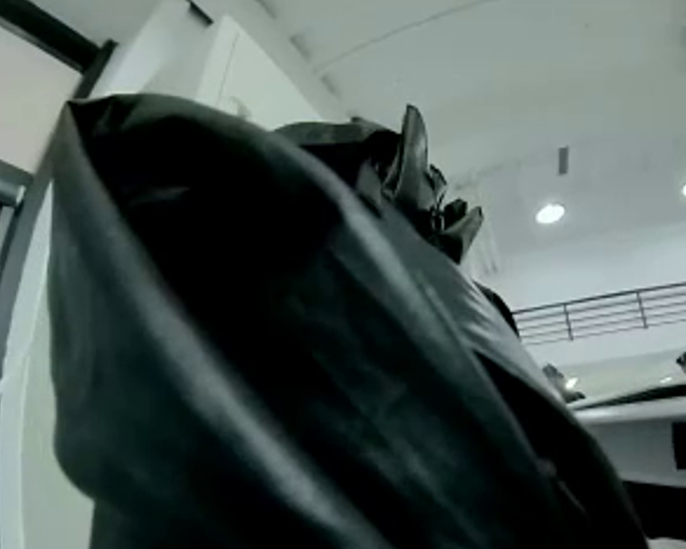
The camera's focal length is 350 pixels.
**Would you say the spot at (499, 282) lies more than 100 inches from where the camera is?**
yes

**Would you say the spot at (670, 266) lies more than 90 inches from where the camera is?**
yes

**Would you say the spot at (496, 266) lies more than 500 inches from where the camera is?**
no

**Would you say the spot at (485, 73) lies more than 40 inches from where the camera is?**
yes

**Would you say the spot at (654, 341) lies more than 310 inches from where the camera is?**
no

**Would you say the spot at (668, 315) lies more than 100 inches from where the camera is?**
yes

